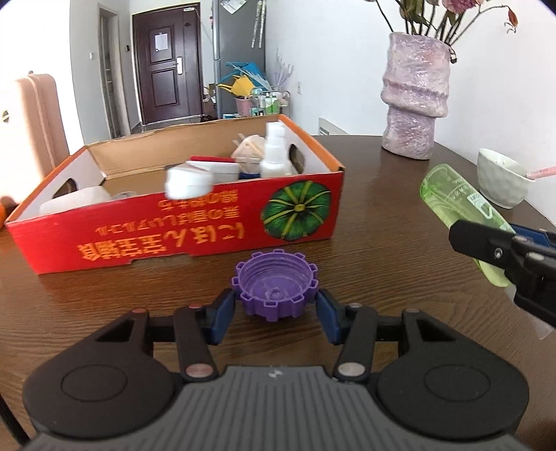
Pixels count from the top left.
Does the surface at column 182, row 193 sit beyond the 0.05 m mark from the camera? yes
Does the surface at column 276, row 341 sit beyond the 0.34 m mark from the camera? no
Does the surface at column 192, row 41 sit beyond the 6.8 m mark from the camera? no
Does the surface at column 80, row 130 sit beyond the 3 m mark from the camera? no
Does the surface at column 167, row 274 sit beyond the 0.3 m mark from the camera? no
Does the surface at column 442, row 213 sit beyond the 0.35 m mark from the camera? no
